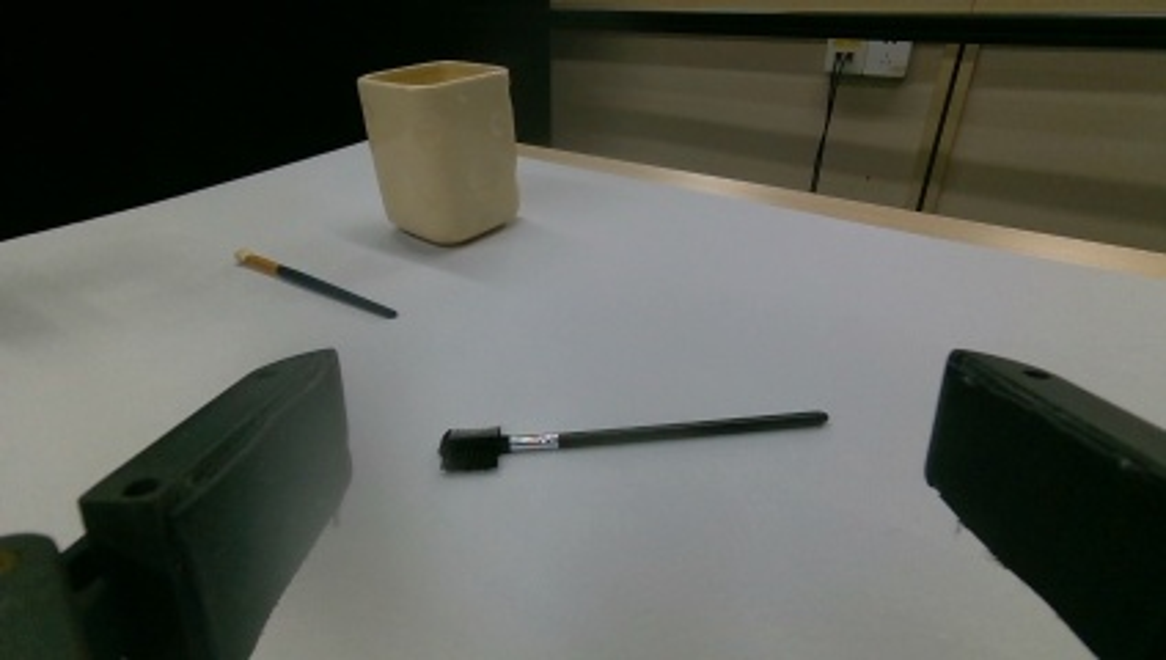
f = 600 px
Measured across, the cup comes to 10.0 cm.
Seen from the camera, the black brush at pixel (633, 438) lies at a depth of 24.8 cm.
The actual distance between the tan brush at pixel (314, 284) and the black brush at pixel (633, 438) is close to 24.2 cm.
